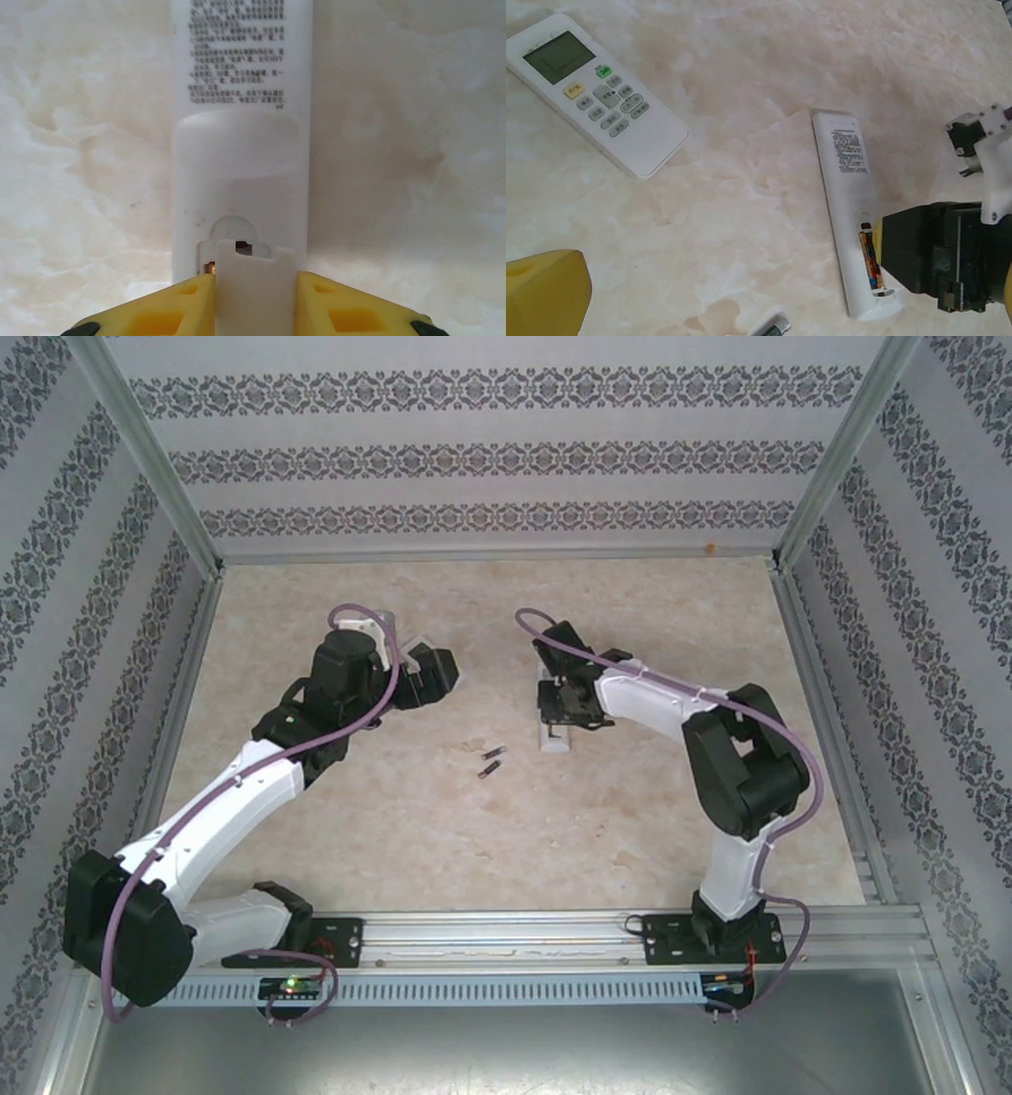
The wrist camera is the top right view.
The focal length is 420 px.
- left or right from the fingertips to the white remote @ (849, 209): Right
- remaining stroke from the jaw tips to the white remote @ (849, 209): 0.224 metres
